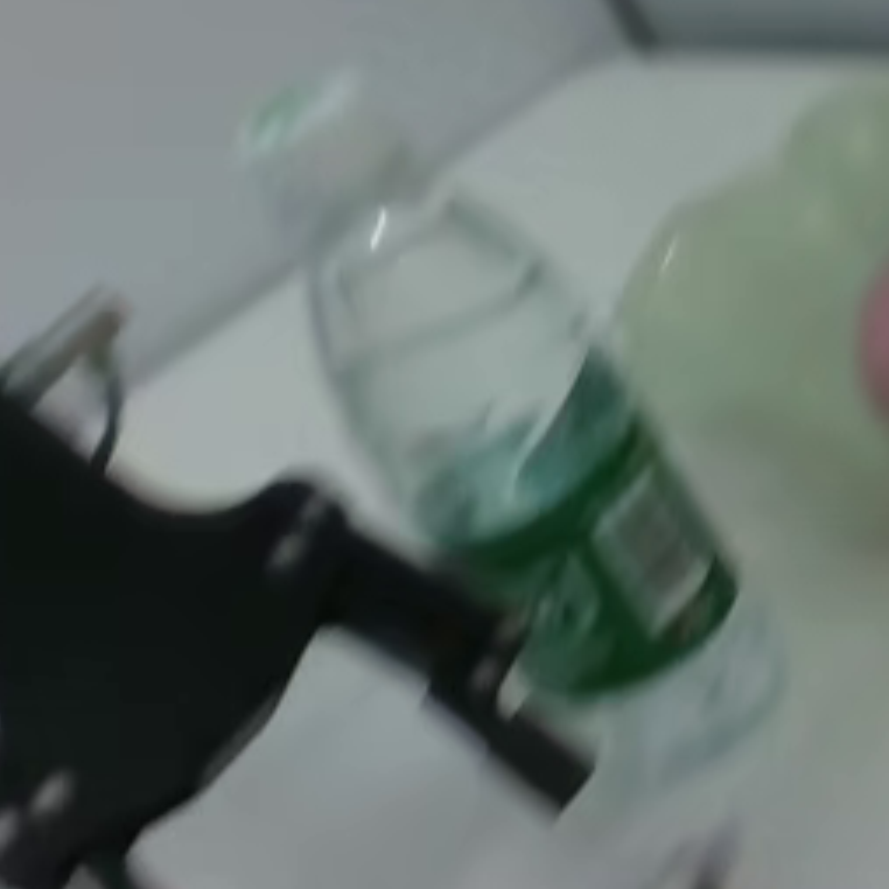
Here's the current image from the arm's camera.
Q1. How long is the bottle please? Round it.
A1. Maybe 18 centimeters.

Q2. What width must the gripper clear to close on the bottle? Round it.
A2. Roughly 5 centimeters.

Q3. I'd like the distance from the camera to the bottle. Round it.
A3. Its depth is about 44 centimeters.

